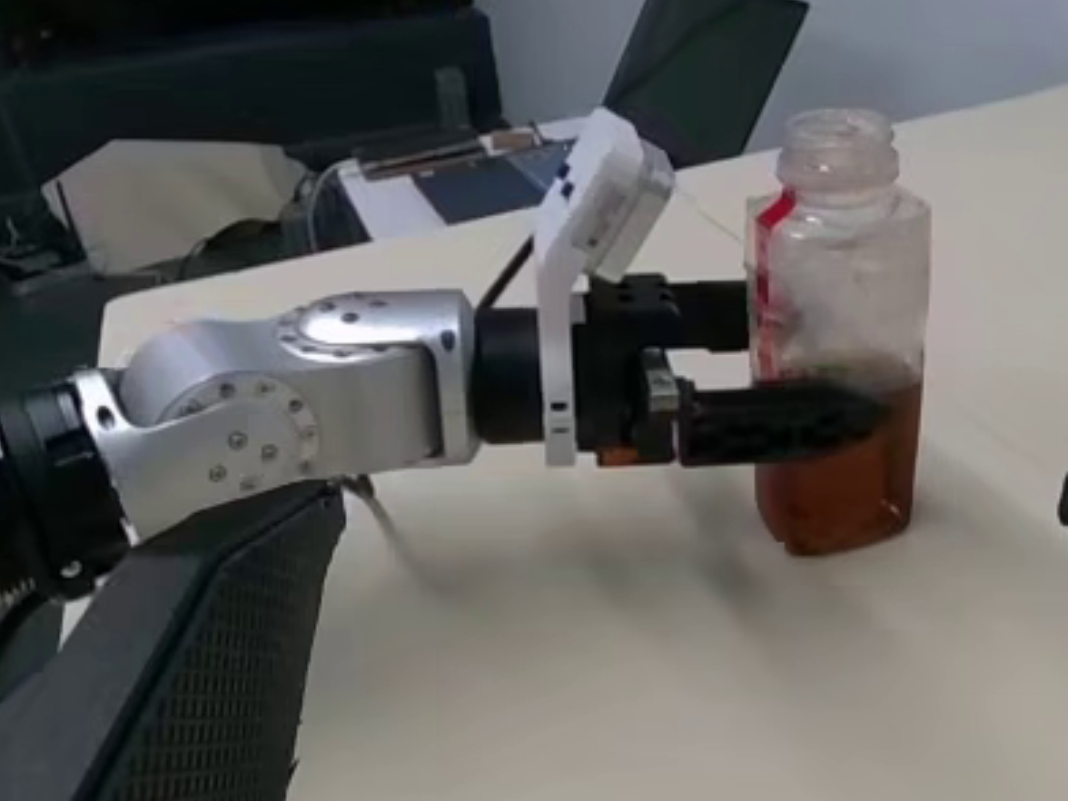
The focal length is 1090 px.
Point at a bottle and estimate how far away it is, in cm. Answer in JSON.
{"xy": [843, 241], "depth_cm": 32.7}
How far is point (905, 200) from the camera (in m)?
0.343
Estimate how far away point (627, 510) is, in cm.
44.6
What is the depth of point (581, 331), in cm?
35.1
